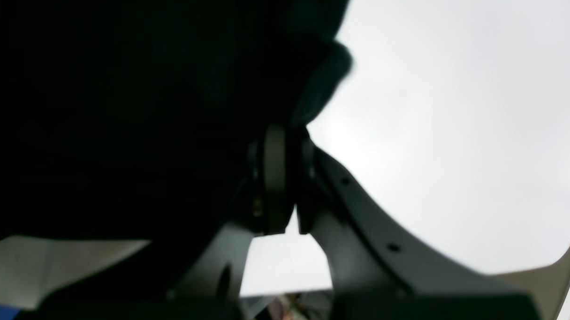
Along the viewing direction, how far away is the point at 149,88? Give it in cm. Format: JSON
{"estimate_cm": 15.2}
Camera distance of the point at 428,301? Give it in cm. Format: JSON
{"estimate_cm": 3.6}
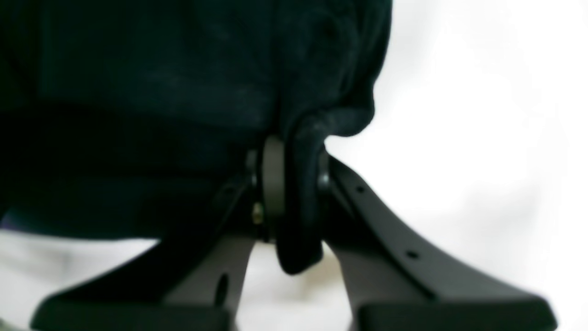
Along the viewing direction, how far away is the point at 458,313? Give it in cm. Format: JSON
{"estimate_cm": 3.8}
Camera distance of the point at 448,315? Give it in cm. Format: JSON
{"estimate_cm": 3.8}
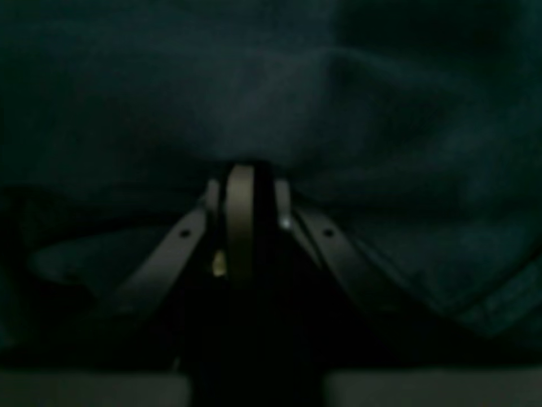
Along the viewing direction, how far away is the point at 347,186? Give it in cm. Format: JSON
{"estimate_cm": 11.7}
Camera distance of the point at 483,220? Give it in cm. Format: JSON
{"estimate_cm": 11.6}
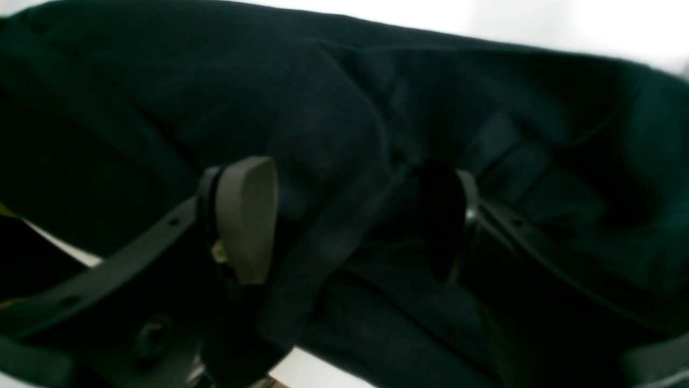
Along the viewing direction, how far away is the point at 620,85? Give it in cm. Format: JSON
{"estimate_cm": 14.2}
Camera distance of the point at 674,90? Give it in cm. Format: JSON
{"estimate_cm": 13.6}
